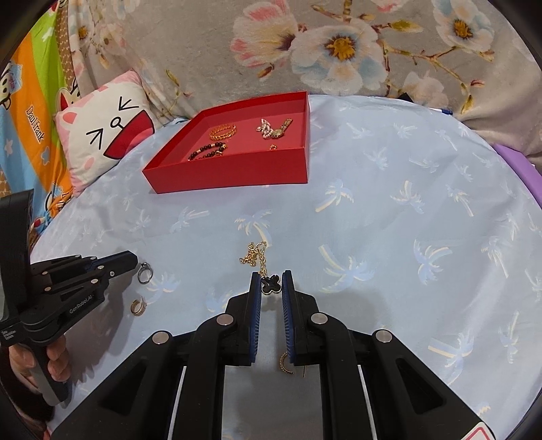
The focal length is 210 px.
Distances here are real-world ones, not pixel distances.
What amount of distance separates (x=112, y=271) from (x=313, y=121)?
385mm

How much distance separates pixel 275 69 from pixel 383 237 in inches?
18.58

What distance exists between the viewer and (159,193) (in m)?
0.30

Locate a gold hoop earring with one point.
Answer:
[285,363]

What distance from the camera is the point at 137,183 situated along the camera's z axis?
0.35 metres

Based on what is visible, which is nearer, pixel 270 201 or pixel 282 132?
pixel 270 201

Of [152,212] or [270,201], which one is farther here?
[152,212]

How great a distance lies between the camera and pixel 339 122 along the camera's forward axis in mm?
323

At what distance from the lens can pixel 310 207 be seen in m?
0.21

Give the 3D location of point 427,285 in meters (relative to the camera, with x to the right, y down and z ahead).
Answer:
(0.125, 0.047, 0.130)

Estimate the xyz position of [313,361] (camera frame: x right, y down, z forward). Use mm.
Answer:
(15, 48, 63)

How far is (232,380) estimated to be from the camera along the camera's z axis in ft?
0.37

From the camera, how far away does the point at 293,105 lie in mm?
375

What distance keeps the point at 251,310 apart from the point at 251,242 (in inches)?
4.52

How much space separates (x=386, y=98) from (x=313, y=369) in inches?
20.66

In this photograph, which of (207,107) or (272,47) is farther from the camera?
(207,107)

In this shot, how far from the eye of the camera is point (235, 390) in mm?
108

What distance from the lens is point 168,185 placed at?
28.0 centimetres
